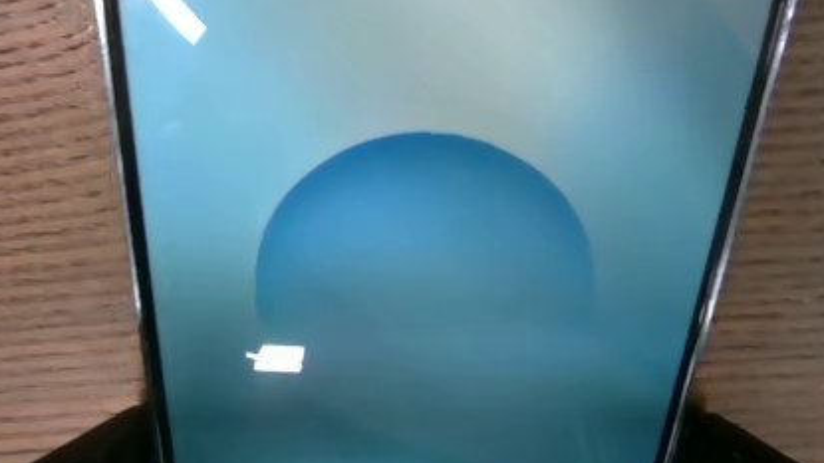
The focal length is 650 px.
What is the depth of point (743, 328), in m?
0.090
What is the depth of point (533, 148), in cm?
7.3
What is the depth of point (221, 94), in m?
0.071
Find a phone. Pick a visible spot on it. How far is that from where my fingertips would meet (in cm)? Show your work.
Where the fingertips would meet: at (425, 442), depth ≈ 9.5 cm
Phone: at (441, 56), depth ≈ 6.9 cm
Ahead = object depth - fingertip depth = 6.9 - 9.5 = -2.6 cm
Right of the fingertips ≈ 0.2 cm
Down from the fingertips ≈ -5.1 cm
Straight-line distance = sqrt(ahead^2 + right^2 + down^2) = sqrt((-2.6)^2 + 0.2^2 + (-5.1)^2) = 5.7 cm
